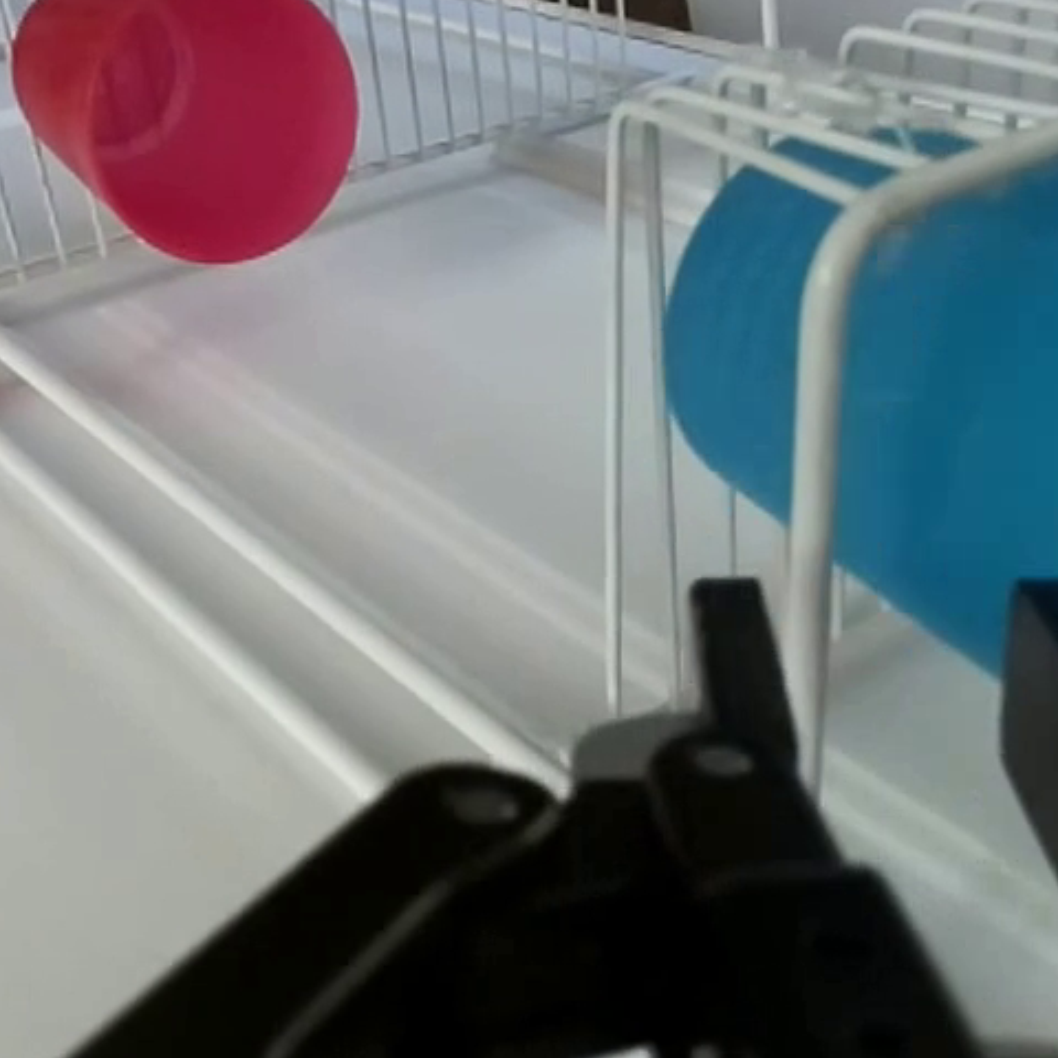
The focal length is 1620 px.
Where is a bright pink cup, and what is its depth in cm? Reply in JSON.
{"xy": [179, 62], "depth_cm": 42.7}
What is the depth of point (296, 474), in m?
0.412
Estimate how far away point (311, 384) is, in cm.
45.9
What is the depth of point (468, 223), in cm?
55.0
